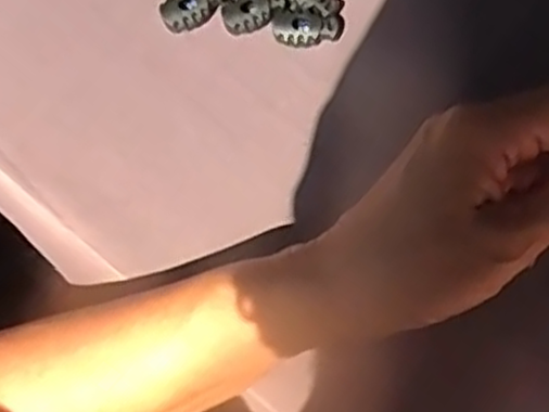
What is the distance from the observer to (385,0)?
36.7 cm

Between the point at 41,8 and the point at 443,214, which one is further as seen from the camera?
the point at 41,8

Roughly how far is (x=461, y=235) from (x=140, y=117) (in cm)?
16.4

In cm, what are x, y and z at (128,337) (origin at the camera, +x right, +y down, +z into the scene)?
(-5.1, 4.7, 28.3)

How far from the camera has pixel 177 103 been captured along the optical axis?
0.361 meters

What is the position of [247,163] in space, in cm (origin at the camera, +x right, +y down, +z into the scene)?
(-1.1, -1.8, 34.9)

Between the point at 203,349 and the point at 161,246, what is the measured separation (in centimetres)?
7.4

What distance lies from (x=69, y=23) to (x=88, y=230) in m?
0.094

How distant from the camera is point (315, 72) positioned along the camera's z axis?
0.358 metres

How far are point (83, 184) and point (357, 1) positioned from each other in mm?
148

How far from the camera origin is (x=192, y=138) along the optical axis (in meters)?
0.356

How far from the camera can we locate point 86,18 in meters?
0.370

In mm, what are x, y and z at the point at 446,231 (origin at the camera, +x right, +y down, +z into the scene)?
(58, 9, 262)

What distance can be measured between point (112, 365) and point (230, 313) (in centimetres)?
4.5

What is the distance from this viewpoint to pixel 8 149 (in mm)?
360

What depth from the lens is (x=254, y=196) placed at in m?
0.342

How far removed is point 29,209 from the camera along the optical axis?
0.356 meters

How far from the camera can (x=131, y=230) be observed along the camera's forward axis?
0.346 meters

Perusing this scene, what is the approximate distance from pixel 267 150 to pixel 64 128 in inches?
3.51
